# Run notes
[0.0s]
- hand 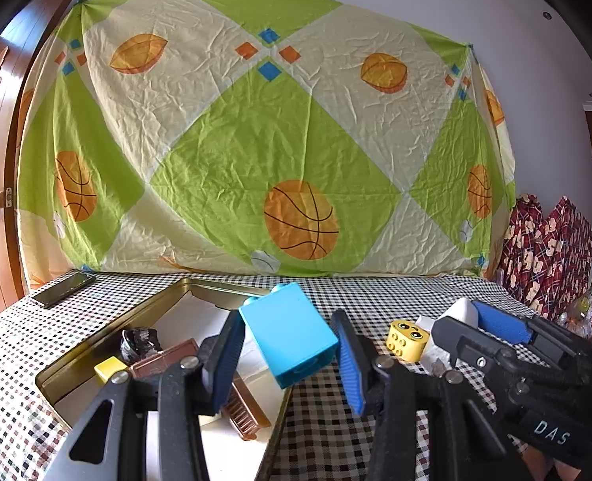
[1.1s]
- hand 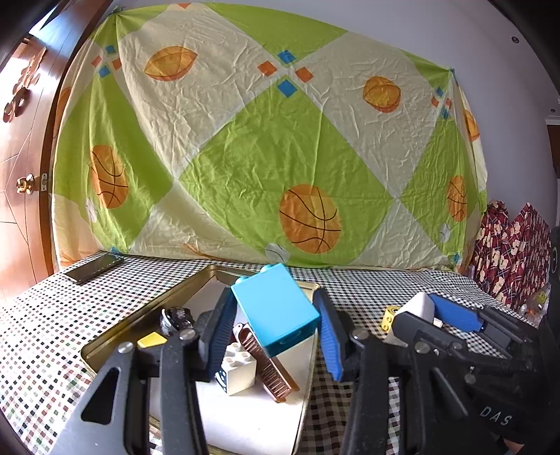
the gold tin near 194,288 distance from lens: 32.4 cm
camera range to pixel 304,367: 20.6 cm
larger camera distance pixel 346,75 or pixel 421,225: pixel 421,225
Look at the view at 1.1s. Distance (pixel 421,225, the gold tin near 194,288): 61.8 cm
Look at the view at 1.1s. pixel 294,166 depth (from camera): 45.4 cm
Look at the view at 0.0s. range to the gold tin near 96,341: 16.7 cm
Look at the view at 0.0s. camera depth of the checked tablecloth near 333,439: 14.8 cm
